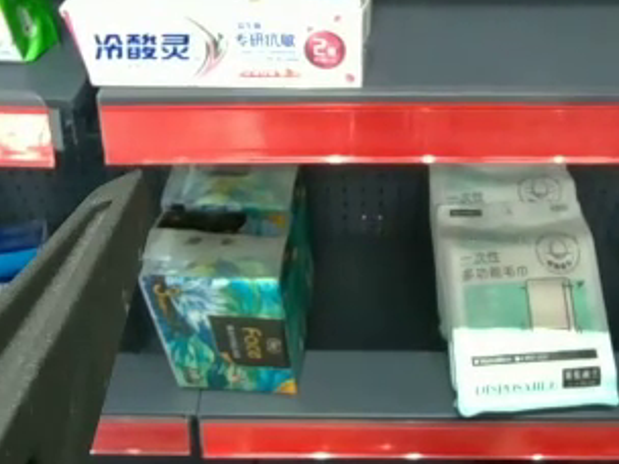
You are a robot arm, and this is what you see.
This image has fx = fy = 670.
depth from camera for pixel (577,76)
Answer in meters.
0.444
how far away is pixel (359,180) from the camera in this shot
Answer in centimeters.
84.4
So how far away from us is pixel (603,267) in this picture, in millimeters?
833
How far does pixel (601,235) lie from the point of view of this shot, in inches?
33.9
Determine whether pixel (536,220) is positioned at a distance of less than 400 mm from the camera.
Nope.
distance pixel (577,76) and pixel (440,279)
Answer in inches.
13.3
